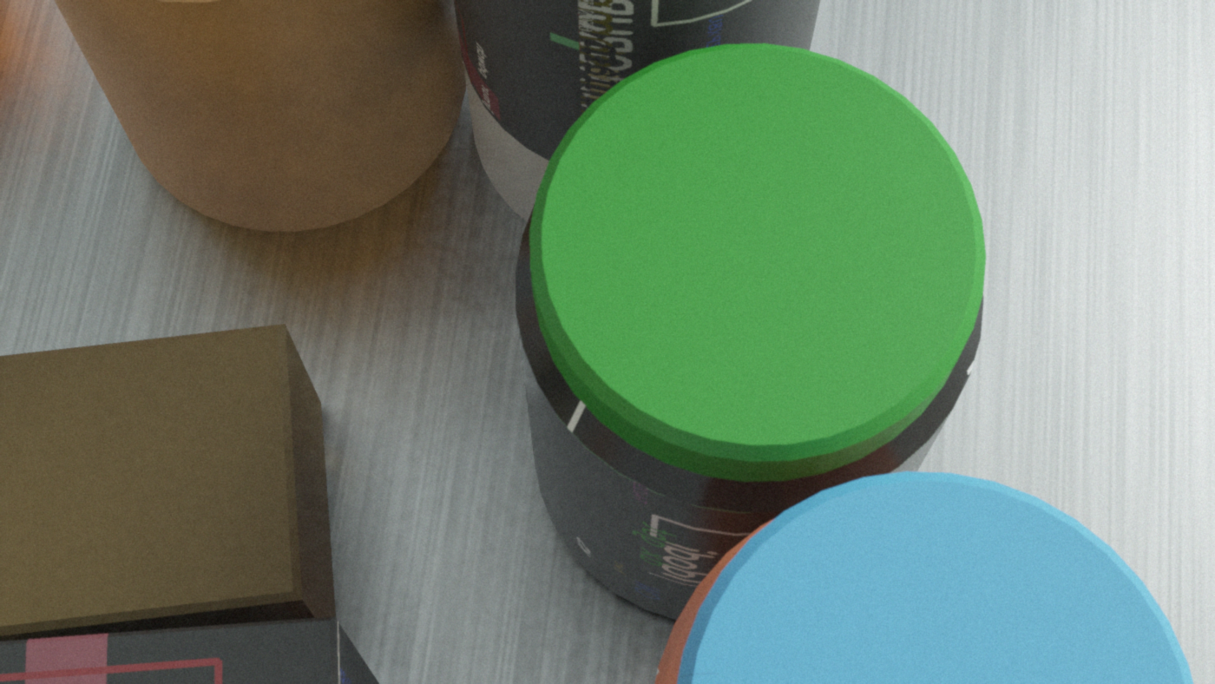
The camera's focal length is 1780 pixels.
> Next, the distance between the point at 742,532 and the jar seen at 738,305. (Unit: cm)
4.3 cm.
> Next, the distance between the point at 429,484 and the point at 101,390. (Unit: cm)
7.8 cm.
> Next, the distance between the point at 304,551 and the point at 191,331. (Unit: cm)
8.3 cm.
